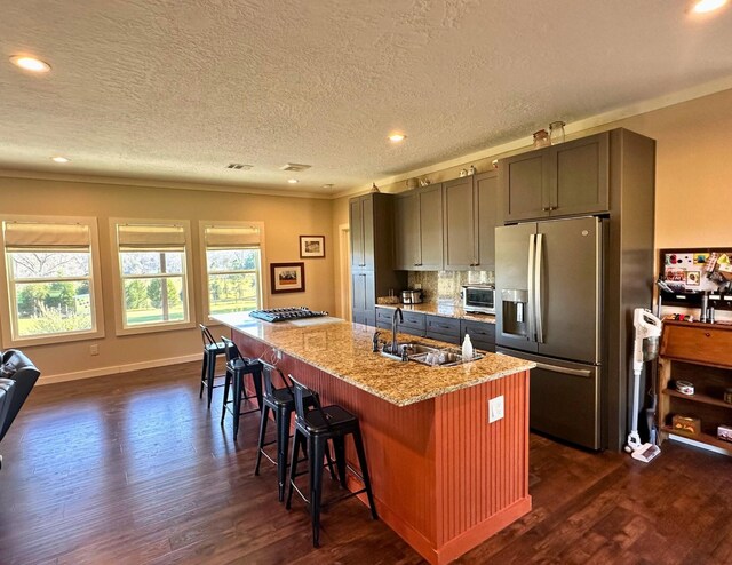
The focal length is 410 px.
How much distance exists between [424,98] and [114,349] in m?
5.14

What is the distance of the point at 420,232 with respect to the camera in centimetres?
507

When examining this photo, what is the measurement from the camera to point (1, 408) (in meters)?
2.51

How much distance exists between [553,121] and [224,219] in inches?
184

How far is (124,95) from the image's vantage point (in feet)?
9.12

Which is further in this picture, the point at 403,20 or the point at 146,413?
the point at 146,413

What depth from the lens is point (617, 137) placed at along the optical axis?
2.83 meters

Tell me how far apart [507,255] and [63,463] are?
12.6ft

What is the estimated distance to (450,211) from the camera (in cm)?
460

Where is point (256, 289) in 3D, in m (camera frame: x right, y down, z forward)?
(-1.76, 0.12, 6.56)

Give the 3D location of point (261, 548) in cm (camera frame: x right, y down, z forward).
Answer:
(-54, 138, 212)

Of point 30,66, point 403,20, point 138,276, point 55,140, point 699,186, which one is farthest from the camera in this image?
point 138,276

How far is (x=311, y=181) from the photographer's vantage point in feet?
19.7

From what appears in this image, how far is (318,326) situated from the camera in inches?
144

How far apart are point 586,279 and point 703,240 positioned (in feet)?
2.90

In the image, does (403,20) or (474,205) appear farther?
(474,205)

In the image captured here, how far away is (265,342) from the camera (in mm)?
3031

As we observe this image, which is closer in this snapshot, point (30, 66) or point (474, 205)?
point (30, 66)

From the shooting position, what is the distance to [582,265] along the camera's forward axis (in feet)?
9.66

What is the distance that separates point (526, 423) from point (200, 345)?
5.11 metres

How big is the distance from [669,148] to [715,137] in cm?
27

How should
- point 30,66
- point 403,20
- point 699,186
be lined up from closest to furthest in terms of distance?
point 403,20
point 30,66
point 699,186

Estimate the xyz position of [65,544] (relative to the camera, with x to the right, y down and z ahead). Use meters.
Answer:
(-1.61, 1.41, 2.18)
